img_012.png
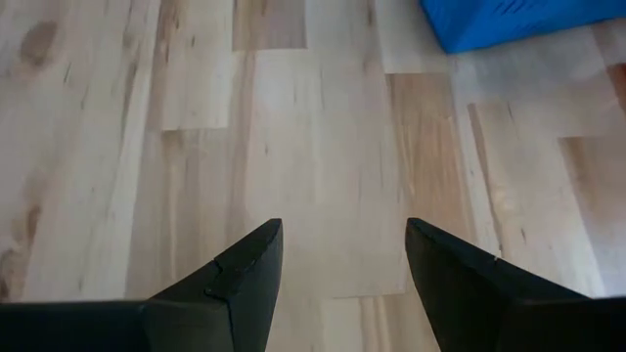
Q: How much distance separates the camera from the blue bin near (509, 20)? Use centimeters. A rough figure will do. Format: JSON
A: {"result_cm": 16}
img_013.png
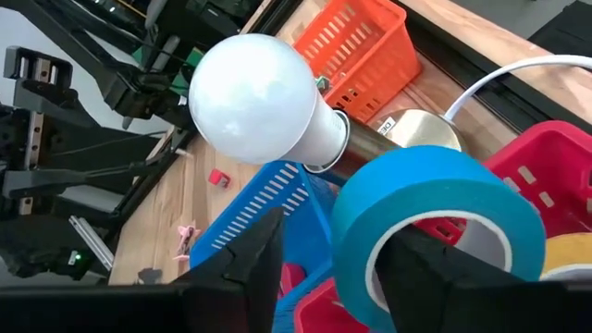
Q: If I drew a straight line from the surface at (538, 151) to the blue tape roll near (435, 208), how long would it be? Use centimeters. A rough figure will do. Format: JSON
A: {"result_cm": 7}
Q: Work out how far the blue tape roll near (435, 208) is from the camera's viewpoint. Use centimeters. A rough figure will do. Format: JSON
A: {"result_cm": 8}
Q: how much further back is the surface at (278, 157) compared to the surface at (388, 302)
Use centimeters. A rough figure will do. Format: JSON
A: {"result_cm": 5}
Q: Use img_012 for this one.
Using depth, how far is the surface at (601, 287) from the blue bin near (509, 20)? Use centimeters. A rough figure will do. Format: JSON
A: {"result_cm": 14}
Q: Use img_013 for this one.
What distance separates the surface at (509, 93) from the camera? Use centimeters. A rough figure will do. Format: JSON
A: {"result_cm": 17}
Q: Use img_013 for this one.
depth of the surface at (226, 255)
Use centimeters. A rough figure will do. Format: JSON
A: {"result_cm": 7}
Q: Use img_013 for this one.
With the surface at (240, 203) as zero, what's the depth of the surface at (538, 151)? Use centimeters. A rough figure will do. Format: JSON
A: {"result_cm": -15}
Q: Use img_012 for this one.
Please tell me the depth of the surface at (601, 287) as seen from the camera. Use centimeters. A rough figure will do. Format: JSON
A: {"result_cm": 15}
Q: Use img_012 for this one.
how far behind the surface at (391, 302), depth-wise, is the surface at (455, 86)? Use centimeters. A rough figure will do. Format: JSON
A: {"result_cm": 4}
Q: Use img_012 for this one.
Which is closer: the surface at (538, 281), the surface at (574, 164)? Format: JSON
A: {"result": "surface at (538, 281)"}
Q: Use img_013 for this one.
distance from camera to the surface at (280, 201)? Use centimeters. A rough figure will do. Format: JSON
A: {"result_cm": 27}
